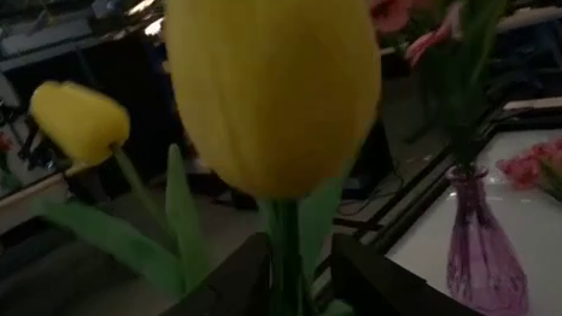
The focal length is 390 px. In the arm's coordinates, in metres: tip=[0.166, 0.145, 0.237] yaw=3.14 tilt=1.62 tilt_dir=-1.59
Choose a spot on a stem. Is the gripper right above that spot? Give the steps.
Stem: at (284, 265)
Spot straight below the gripper: below the picture
Offset right in the picture ~ -0.004 m
Offset up in the picture ~ -0.015 m, ignoring height (the point only appears above the landing spot because of the viewpoint)
Picture right, in the arm's axes = (cos(yaw), sin(yaw)) = (cos(3.14), sin(3.14)) = (-1.000, 0.002)
Picture up, in the arm's axes = (-sin(yaw), cos(yaw)) = (-0.002, -1.000)
Move = offset right * picture right + offset up * picture up = -0.004 * (-1.000, 0.002) + (-0.015) * (-0.002, -1.000) = (0.004, 0.015) m
Target = tip + move = (0.166, 0.145) + (0.004, 0.015) = (0.170, 0.160) m
Distance to move = sqrt(0.004**2 + 0.015**2) = 0.016 m
Lined up (within 0.02 m)? 0.016 < 0.02, so yes
